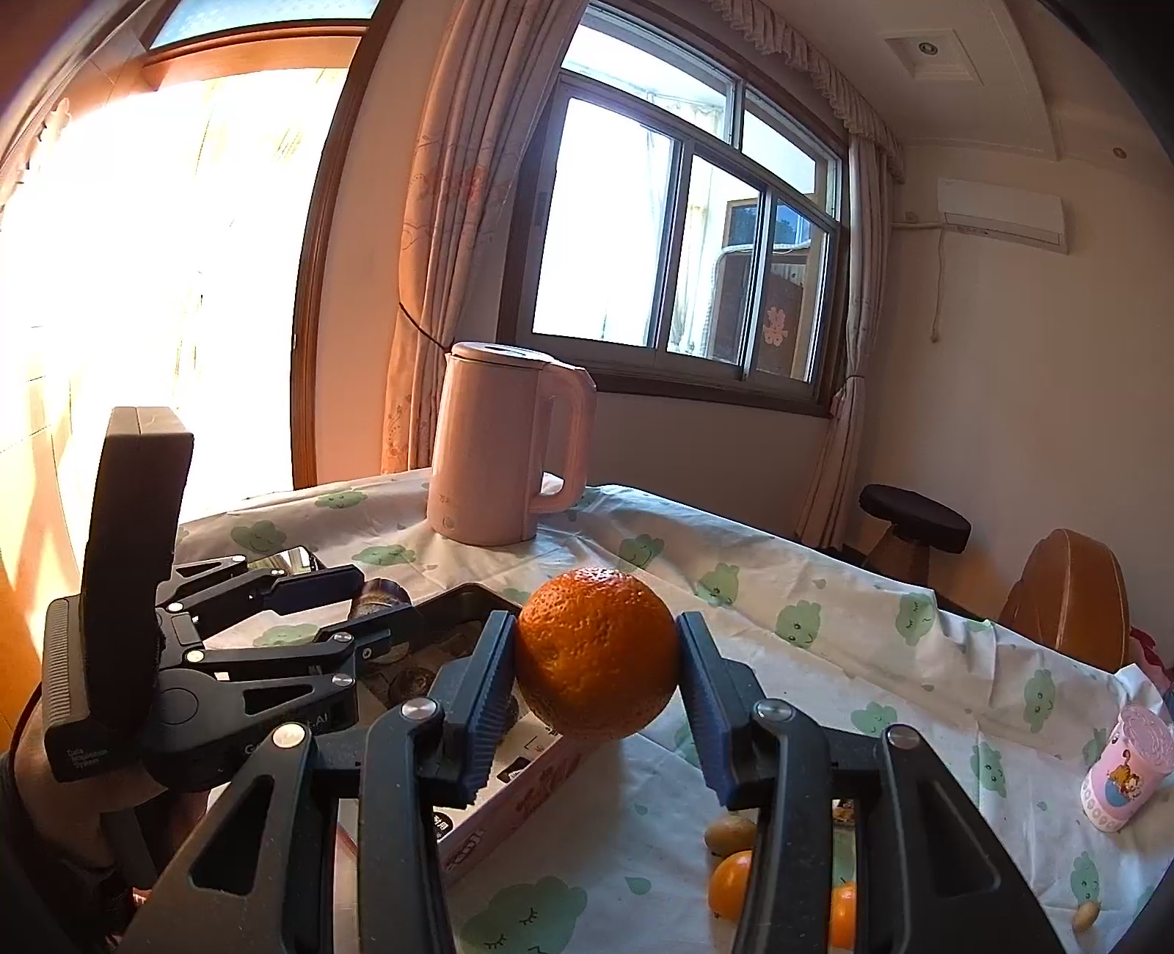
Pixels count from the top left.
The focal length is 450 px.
Determine whether the orange seen at (x=596, y=660) is narrower than 2 centimetres.
No.
Range to the orange seen at (x=596, y=660)? Give it in cm. Just the number.
9.7
From this vantage point, how far off is the small tan fruit seen at (x=731, y=833)? Give it in cm. Just the number.
18.2
